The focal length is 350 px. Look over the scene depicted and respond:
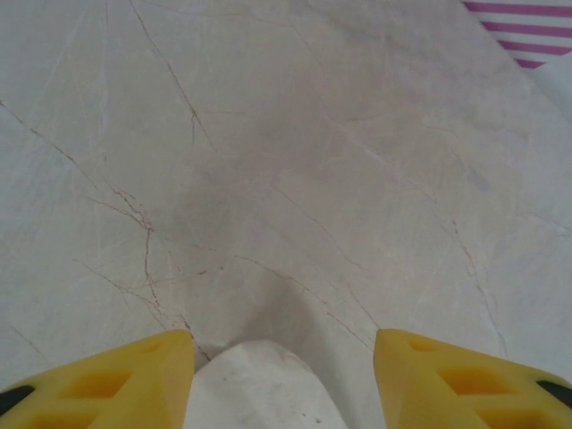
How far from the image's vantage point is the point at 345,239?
0.453ft

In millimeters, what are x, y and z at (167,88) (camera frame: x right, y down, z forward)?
(-40, -45, 123)

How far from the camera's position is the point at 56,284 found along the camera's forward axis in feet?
0.370

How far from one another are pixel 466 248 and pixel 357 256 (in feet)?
0.171

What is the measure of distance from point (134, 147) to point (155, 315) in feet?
0.192

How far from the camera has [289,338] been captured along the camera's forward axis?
0.431 feet

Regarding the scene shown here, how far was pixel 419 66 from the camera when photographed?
5.85 inches

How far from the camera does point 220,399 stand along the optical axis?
12.4cm

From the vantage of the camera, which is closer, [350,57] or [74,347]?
[74,347]

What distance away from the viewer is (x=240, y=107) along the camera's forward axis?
0.129 metres

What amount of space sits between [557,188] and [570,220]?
17mm

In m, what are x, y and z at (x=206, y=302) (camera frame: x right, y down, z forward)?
(-0.027, 0.031, 0.124)

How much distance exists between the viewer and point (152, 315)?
0.120 meters

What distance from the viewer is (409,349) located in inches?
3.02

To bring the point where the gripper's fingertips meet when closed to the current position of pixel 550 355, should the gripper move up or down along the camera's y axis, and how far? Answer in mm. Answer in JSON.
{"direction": "down", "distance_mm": 30}

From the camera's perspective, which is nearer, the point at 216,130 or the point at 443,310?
the point at 216,130

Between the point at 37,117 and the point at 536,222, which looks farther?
the point at 536,222

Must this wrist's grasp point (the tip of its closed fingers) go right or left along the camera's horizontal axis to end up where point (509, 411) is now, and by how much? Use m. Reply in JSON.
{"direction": "right", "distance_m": 0.037}

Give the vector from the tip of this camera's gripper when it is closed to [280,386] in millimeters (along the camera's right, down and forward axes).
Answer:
(-1, 28, 37)

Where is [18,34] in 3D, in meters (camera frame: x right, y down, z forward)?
(-0.085, -0.059, 0.112)

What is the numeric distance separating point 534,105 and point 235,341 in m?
0.172

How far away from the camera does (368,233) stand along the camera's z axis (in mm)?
141

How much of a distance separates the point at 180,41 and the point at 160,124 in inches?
1.23

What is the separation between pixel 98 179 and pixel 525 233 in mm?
181

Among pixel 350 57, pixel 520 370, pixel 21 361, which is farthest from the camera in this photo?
pixel 350 57

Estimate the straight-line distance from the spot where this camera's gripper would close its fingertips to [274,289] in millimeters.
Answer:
39

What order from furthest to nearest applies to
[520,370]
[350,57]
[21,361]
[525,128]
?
[525,128]
[350,57]
[21,361]
[520,370]
